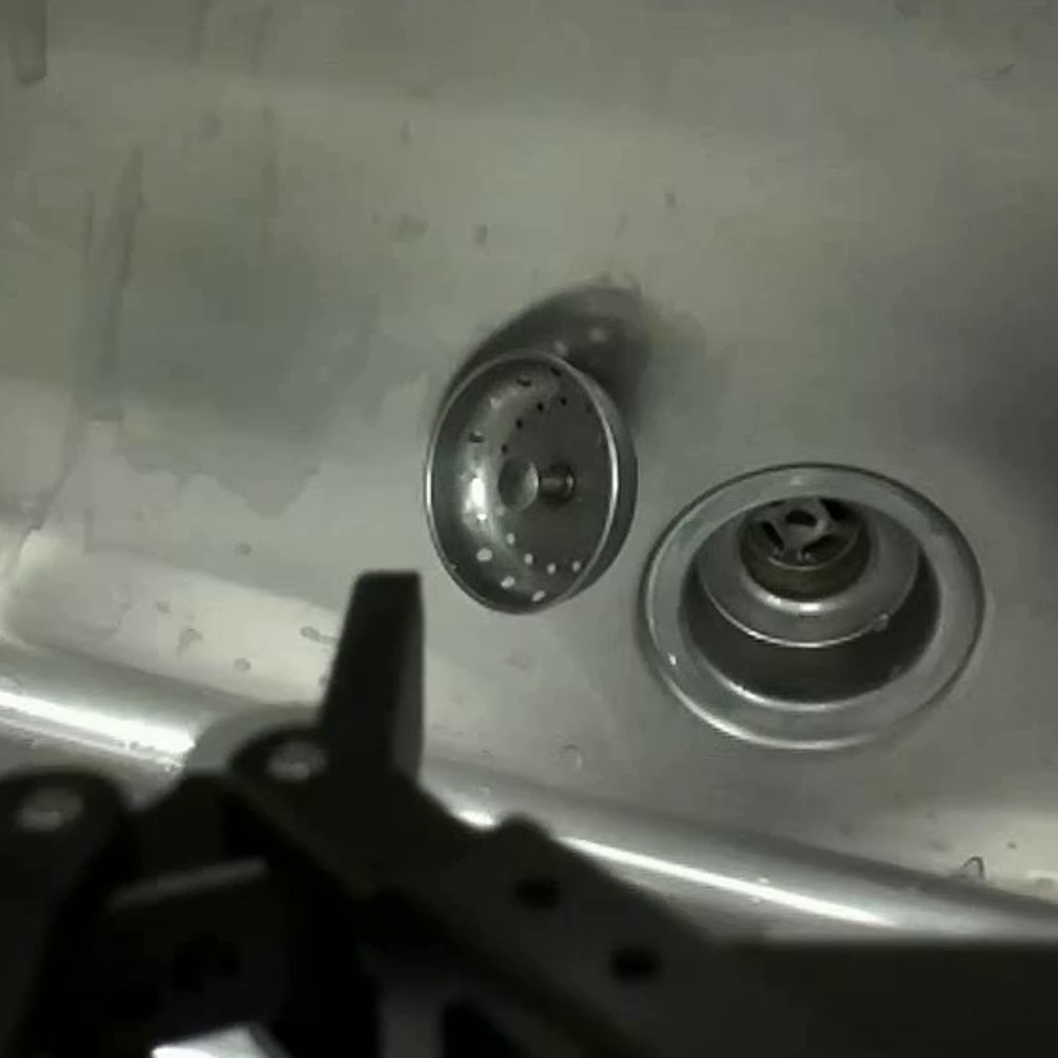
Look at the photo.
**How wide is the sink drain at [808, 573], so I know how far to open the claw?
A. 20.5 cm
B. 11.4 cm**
B

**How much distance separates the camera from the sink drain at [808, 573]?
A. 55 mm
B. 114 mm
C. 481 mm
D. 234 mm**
C

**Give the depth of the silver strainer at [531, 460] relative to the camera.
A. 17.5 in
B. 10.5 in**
A

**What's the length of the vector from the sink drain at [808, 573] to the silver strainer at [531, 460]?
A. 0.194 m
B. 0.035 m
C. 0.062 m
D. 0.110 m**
D

